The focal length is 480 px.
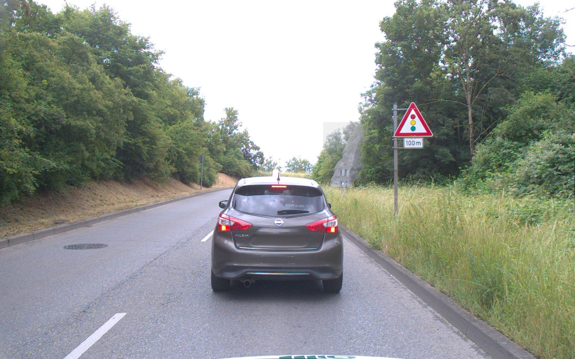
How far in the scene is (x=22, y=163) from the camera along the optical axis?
44.0ft

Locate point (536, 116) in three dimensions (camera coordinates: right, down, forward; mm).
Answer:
(11547, -2717, 22873)

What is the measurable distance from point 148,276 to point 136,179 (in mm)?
21687

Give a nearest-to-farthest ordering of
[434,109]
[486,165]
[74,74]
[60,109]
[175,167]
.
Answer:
1. [60,109]
2. [74,74]
3. [486,165]
4. [434,109]
5. [175,167]

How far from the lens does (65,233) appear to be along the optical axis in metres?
12.2

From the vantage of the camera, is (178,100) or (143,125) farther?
(178,100)

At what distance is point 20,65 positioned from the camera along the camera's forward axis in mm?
13965

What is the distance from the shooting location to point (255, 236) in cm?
603

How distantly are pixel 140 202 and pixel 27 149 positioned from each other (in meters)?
10.4

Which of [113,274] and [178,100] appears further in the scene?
[178,100]

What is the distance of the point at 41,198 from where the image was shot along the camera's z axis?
16.1m

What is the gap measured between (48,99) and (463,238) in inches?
503

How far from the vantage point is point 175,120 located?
3882cm

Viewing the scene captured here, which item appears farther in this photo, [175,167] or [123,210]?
[175,167]

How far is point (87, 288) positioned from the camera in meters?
6.56

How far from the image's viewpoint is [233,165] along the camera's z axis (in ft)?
236

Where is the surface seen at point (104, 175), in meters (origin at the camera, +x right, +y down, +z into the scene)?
(-9.06, -0.04, 23.42)

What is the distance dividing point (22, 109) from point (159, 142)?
15.1m

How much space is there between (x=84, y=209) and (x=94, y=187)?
434cm

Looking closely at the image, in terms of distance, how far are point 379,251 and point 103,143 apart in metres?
12.2

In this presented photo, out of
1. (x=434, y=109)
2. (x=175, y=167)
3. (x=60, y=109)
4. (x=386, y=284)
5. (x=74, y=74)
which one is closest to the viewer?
(x=386, y=284)

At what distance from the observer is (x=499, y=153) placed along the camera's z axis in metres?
22.0

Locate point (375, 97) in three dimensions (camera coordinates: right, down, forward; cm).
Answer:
(589, -535, 3405)
